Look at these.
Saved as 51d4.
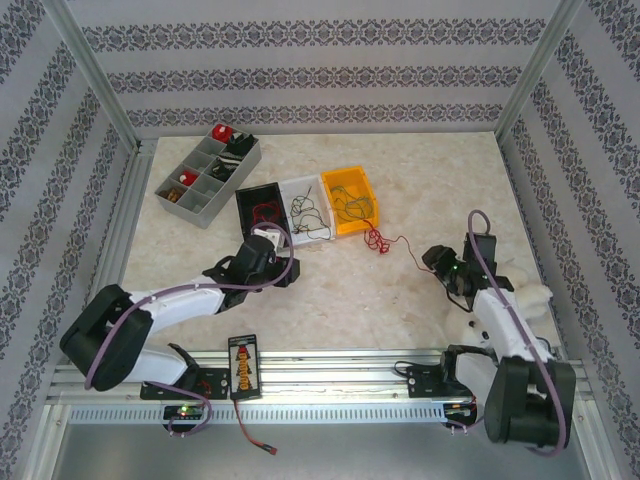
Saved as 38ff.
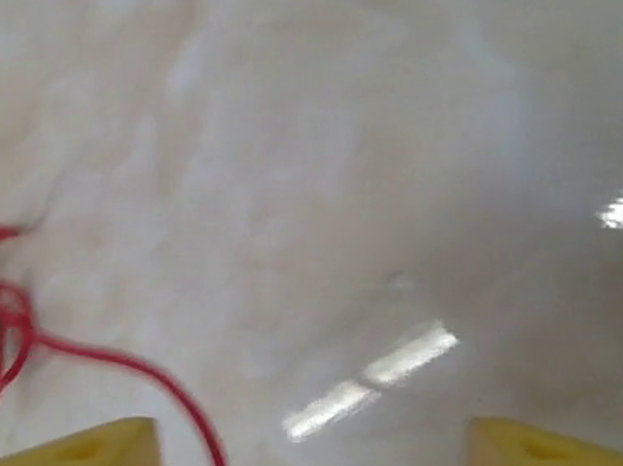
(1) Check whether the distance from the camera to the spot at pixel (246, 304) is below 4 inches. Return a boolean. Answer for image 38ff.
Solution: False
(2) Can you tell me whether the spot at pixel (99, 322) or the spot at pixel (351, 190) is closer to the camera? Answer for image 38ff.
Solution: The spot at pixel (351, 190).
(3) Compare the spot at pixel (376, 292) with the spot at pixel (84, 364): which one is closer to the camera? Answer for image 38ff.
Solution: The spot at pixel (376, 292).
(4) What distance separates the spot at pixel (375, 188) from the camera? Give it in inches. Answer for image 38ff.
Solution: 5.1 inches.
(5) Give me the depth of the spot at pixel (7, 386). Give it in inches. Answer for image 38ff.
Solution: 8.4 inches.
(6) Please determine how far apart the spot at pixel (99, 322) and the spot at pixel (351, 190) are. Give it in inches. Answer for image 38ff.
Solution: 3.5 inches.
